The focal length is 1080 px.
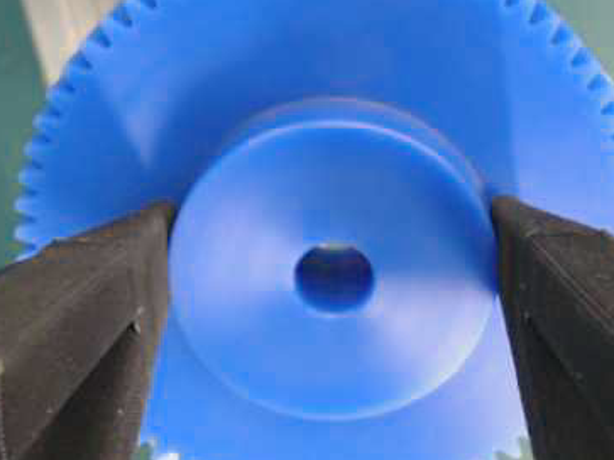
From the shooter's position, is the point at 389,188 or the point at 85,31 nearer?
the point at 389,188

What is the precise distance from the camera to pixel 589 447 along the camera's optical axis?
12.9cm

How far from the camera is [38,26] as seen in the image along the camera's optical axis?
0.290 metres

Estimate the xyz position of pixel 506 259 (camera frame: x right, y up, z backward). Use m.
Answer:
(0.029, -0.004, -0.156)

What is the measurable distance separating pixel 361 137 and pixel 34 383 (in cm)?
6.1

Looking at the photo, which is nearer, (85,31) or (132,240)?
(132,240)

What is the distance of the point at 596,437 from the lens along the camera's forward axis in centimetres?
12.7

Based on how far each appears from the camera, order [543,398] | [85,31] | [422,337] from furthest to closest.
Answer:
1. [85,31]
2. [422,337]
3. [543,398]

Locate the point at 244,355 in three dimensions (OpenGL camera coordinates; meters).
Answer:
(-0.009, -0.019, -0.164)

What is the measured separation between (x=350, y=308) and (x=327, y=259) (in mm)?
11

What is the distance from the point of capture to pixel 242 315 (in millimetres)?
162

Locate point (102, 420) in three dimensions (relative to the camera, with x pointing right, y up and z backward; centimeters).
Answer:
(-2.7, -2.5, -14.3)

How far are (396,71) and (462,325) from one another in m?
0.039

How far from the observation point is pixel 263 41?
162mm

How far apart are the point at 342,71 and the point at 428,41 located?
1.4 cm

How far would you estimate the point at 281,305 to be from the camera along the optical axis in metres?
0.162

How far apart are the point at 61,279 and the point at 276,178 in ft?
0.127

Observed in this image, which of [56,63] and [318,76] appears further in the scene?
[56,63]

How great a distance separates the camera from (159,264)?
16.3 centimetres

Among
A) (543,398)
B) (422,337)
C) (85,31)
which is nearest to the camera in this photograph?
(543,398)

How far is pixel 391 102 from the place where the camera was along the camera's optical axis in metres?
0.162

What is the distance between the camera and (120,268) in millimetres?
141

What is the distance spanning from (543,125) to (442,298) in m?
0.031
